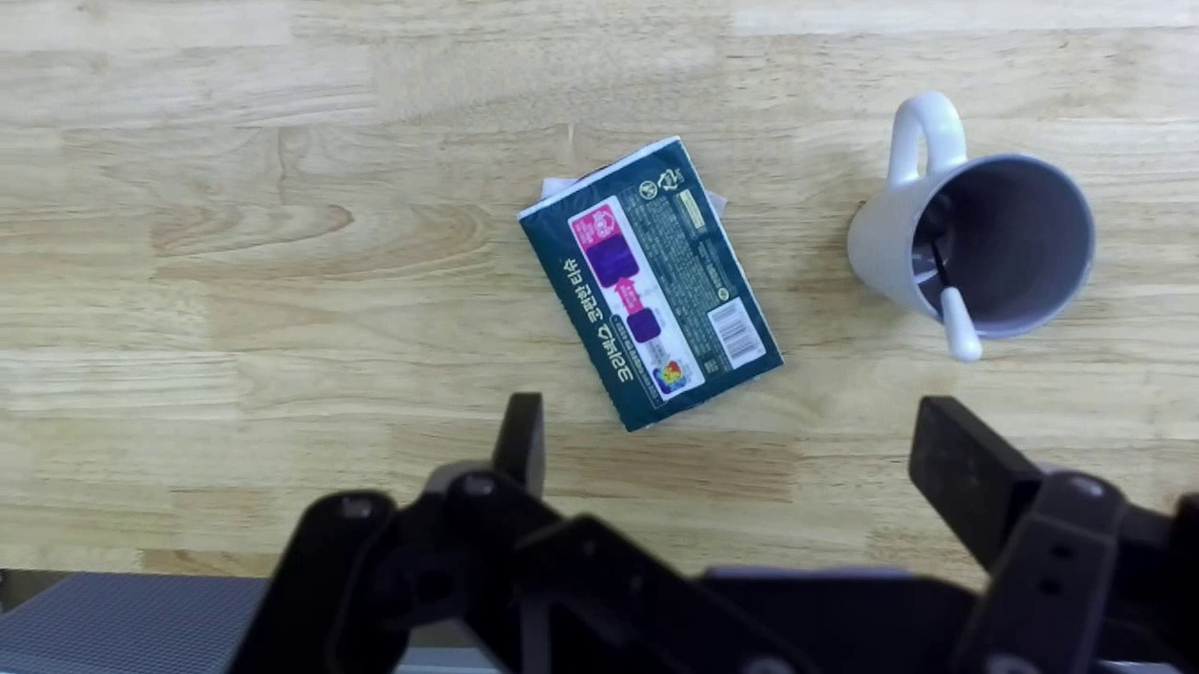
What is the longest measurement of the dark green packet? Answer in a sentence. The span of the dark green packet along its longest direction is 159 millimeters.
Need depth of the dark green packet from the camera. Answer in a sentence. Seen from the camera, the dark green packet lies at a depth of 426 millimeters.
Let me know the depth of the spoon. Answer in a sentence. Along the camera's viewing axis, the spoon is 299 millimeters out.
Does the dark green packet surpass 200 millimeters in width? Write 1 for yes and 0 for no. 0
